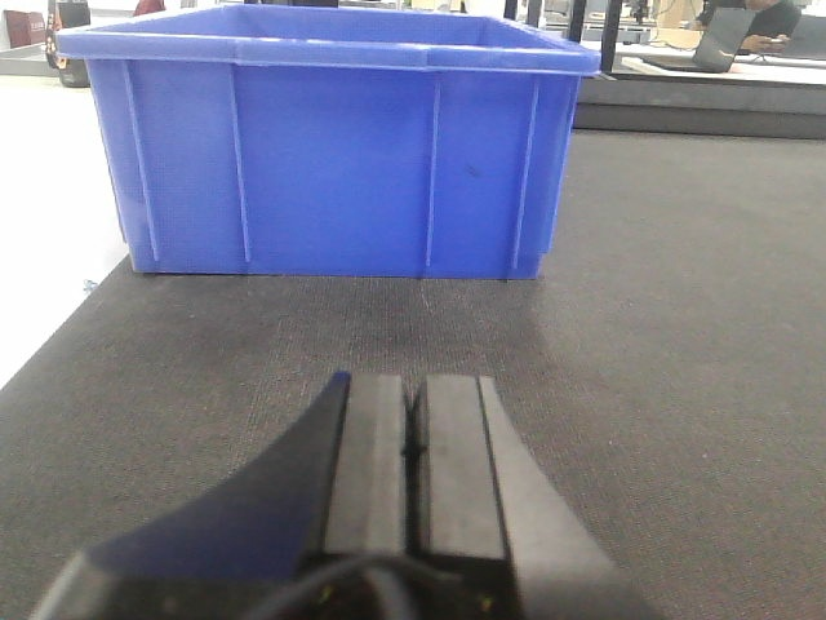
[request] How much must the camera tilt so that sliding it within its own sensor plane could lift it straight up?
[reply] 28 deg
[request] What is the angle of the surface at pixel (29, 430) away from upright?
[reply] 90 deg
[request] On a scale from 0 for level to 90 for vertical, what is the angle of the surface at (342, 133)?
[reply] 84 deg
